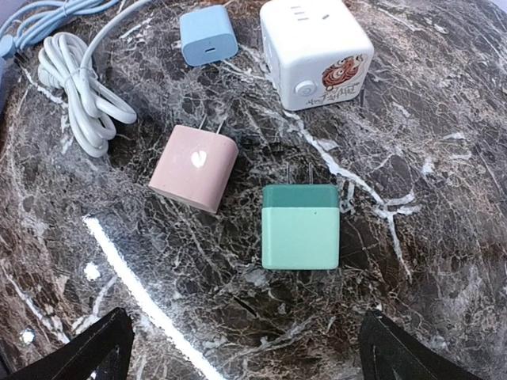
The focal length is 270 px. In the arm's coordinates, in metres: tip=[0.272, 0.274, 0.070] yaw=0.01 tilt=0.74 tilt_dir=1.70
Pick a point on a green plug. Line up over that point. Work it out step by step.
Green plug: pixel (299, 213)
Going straight down, the gripper lands at: (258, 307)
Error right in the image ≈ 0.024 m
Error up in the image ≈ 0.051 m
Image right, in the arm's axes = (cos(yaw), sin(yaw)) = (cos(0.01), sin(0.01)) = (1.000, 0.010)
Image up, in the arm's axes = (-sin(yaw), cos(yaw)) = (-0.010, 1.000)
Move = error right · image right + error up · image up = 0.024 · (1.000, 0.010) + 0.051 · (-0.010, 1.000) = (0.023, 0.051) m
Goal = tip + move = (0.272, 0.274) + (0.023, 0.051) = (0.295, 0.325) m
Length of the move = √(0.023² + 0.051²) = 0.056 m
Lined up to begin with (within 0.02 m)? 0.056 ≥ 0.02, so no
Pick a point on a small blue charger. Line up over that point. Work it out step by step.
Small blue charger: pixel (208, 39)
Going straight down, the gripper lands at: (258, 307)
Error right in the image ≈ -0.031 m
Error up in the image ≈ 0.182 m
Image right, in the arm's axes = (cos(yaw), sin(yaw)) = (cos(0.01), sin(0.01)) = (1.000, 0.010)
Image up, in the arm's axes = (-sin(yaw), cos(yaw)) = (-0.010, 1.000)
Move = error right · image right + error up · image up = -0.031 · (1.000, 0.010) + 0.182 · (-0.010, 1.000) = (-0.033, 0.182) m
Goal = tip + move = (0.272, 0.274) + (-0.033, 0.182) = (0.239, 0.456) m
Length of the move = √((-0.033)² + 0.182²) = 0.185 m
Lined up to begin with (within 0.02 m)? 0.185 ≥ 0.02, so no
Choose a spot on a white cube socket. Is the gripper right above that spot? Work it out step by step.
White cube socket: pixel (318, 47)
Going straight down, the gripper lands at: (258, 307)
Error right in the image ≈ 0.038 m
Error up in the image ≈ 0.133 m
Image right, in the arm's axes = (cos(yaw), sin(yaw)) = (cos(0.01), sin(0.01)) = (1.000, 0.010)
Image up, in the arm's axes = (-sin(yaw), cos(yaw)) = (-0.010, 1.000)
Move = error right · image right + error up · image up = 0.038 · (1.000, 0.010) + 0.133 · (-0.010, 1.000) = (0.037, 0.133) m
Goal = tip + move = (0.272, 0.274) + (0.037, 0.133) = (0.309, 0.407) m
Length of the move = √(0.037² + 0.133²) = 0.138 m
Lined up (within 0.02 m)? 0.138 ≥ 0.02, so no
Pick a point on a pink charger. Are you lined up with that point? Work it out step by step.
Pink charger: pixel (191, 176)
Going straight down, the gripper lands at: (258, 307)
Error right in the image ≈ -0.034 m
Error up in the image ≈ 0.073 m
Image right, in the arm's axes = (cos(yaw), sin(yaw)) = (cos(0.01), sin(0.01)) = (1.000, 0.010)
Image up, in the arm's axes = (-sin(yaw), cos(yaw)) = (-0.010, 1.000)
Move = error right · image right + error up · image up = -0.034 · (1.000, 0.010) + 0.073 · (-0.010, 1.000) = (-0.035, 0.073) m
Goal = tip + move = (0.272, 0.274) + (-0.035, 0.073) = (0.237, 0.347) m
Length of the move = √((-0.035)² + 0.073²) = 0.081 m
Lined up (within 0.02 m)? 0.081 ≥ 0.02, so no
